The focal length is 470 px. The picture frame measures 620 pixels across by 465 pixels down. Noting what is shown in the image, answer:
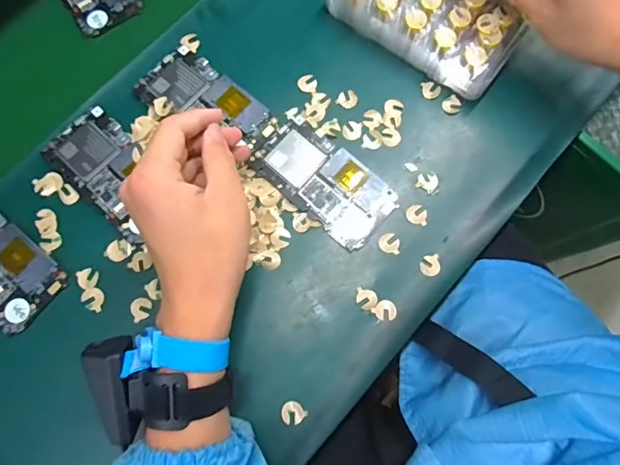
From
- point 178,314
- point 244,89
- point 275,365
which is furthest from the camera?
point 244,89

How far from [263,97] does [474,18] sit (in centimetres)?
20.7

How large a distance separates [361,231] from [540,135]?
0.199m

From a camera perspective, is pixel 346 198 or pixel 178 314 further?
pixel 346 198

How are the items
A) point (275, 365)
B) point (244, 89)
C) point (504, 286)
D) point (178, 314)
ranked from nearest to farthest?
point (178, 314) < point (275, 365) < point (244, 89) < point (504, 286)

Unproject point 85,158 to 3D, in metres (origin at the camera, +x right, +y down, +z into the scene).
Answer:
(-0.197, -0.065, 0.413)

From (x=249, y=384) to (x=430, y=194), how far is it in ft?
0.740

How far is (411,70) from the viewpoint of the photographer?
44.8 centimetres

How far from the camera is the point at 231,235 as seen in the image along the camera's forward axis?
0.310 m

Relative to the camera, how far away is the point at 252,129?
1.403 ft

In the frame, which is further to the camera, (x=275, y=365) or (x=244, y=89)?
(x=244, y=89)

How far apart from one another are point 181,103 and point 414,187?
8.87 inches

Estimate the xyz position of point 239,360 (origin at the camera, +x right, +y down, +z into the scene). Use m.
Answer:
(-0.057, 0.105, 0.382)

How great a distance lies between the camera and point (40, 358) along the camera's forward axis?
384mm

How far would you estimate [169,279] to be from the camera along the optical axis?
310 millimetres

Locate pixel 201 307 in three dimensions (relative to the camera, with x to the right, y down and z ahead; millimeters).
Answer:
(-70, 48, 302)

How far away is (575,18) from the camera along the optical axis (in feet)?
1.183

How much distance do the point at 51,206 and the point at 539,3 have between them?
0.445 metres

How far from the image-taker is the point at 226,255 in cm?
30.8

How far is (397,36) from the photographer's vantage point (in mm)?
424

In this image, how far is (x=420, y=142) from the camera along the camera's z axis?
430mm

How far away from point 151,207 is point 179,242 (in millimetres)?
28

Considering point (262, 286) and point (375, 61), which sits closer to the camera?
point (262, 286)
